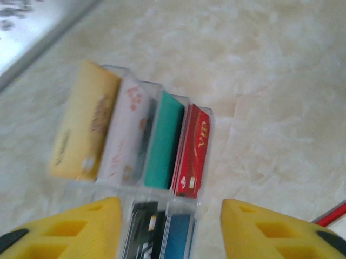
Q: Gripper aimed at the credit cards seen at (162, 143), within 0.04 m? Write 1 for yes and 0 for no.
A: 1
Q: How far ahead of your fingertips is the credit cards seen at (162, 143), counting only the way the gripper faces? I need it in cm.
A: In the pointing direction, the distance still to close between the jaws and the credit cards seen at (162, 143) is 9.9 cm.
